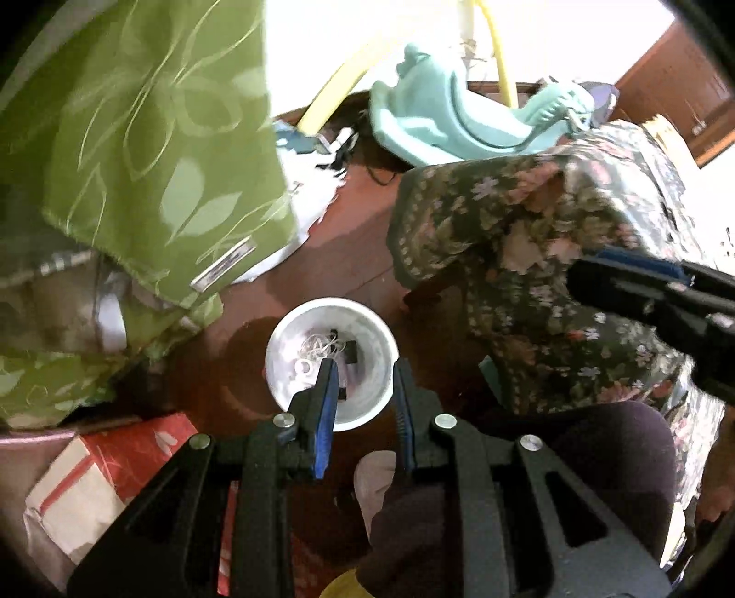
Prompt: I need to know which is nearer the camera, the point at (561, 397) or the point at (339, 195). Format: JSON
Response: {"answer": "point at (561, 397)"}

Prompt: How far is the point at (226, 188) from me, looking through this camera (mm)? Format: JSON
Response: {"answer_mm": 144}

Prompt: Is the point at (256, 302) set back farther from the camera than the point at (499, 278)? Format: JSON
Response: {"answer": true}

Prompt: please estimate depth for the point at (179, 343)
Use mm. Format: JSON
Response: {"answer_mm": 480}

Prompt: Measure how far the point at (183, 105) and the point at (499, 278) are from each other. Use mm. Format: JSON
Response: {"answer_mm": 319}

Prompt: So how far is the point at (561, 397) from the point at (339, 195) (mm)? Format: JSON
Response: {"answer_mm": 625}

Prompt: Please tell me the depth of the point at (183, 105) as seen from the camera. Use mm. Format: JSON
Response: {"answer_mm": 77}

